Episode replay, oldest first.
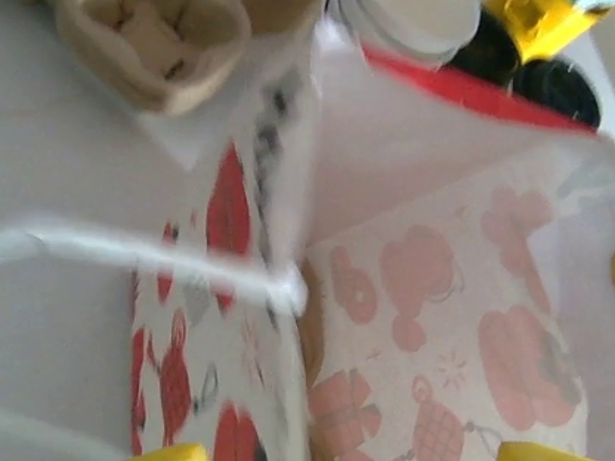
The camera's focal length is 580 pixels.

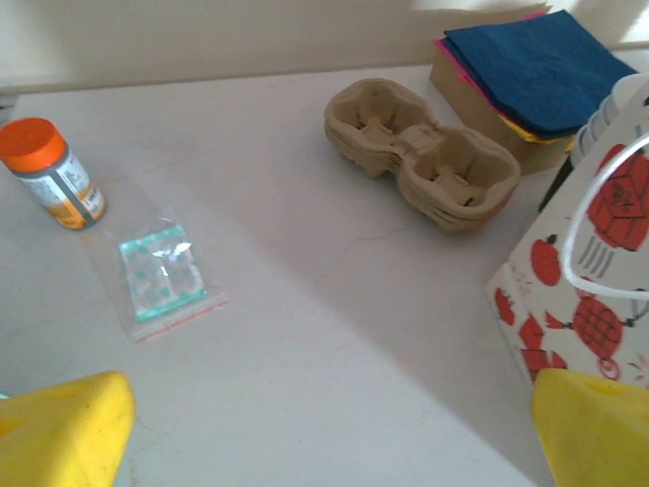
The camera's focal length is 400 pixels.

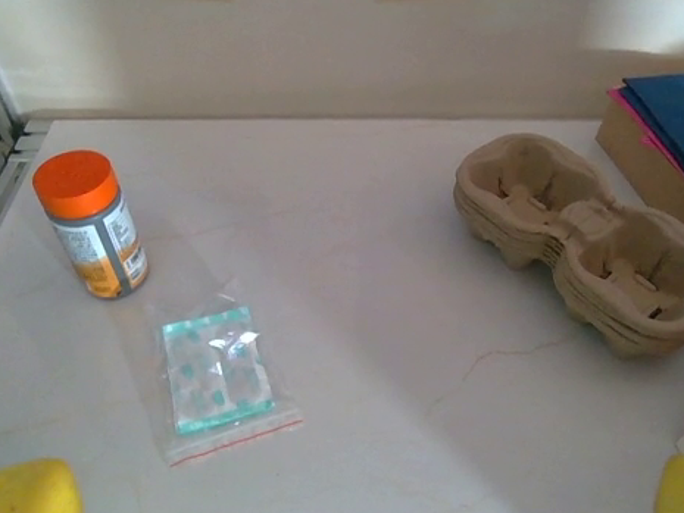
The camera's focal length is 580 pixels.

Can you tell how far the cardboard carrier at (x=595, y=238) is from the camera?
41.6 centimetres

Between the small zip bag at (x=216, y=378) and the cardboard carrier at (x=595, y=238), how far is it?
29.1 centimetres

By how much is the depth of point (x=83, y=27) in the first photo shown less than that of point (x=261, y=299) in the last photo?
11.0 centimetres

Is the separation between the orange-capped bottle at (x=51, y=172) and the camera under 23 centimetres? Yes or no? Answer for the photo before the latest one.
no

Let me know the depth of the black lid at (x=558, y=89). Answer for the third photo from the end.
45.6 centimetres

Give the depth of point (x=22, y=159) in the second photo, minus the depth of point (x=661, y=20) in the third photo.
-23.7 centimetres

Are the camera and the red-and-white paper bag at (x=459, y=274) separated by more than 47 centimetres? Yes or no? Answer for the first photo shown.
no

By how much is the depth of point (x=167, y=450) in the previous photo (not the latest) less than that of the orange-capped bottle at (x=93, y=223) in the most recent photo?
8.4 centimetres

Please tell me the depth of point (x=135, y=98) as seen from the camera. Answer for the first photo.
37.2 centimetres

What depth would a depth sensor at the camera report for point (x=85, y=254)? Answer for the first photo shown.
37.3 centimetres

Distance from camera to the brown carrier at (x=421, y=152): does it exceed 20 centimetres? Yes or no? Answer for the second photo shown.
yes

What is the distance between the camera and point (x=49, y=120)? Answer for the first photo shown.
39.3 centimetres

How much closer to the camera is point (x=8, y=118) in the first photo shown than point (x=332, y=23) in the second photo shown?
17.1 centimetres

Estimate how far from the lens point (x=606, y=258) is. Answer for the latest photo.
43.5 centimetres

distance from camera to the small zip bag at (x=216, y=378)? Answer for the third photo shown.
41.1 centimetres

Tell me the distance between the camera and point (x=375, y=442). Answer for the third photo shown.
38.2 centimetres

